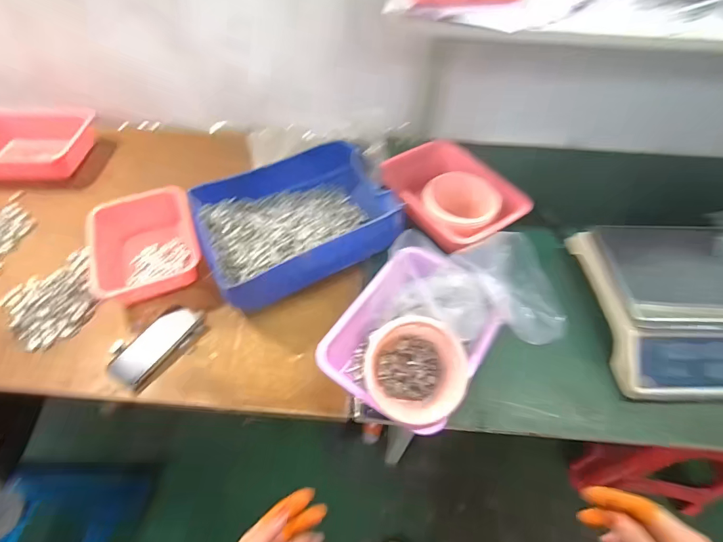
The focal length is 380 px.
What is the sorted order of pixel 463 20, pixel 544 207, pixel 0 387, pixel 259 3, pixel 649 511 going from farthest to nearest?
1. pixel 544 207
2. pixel 259 3
3. pixel 0 387
4. pixel 463 20
5. pixel 649 511

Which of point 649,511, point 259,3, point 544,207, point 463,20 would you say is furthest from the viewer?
point 544,207

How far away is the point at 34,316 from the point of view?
71.8 centimetres

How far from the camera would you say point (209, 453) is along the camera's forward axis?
1.330m

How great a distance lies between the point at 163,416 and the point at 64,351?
706 millimetres

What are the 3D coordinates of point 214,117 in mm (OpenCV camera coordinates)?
(-433, -453, 1108)

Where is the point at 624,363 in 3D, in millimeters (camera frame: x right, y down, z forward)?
(466, 165, 667)

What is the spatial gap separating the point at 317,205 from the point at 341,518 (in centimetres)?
108.3

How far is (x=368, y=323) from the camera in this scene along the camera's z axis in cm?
68.1

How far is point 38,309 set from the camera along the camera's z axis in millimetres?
728

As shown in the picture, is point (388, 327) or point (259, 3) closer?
point (388, 327)

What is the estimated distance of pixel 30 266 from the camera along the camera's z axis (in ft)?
2.681

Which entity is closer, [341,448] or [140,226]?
[140,226]

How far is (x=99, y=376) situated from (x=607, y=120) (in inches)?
58.93

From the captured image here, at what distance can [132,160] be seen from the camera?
106.4cm

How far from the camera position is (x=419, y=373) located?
599 millimetres

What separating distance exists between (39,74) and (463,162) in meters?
1.288

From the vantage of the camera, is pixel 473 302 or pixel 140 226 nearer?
pixel 473 302

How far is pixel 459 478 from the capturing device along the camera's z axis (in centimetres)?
129.8

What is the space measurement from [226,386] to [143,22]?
3.050 ft

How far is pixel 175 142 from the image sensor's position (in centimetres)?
109.9

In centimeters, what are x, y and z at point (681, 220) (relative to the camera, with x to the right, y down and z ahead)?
(79.3, -12.4, 93.3)

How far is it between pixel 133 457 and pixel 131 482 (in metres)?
0.119
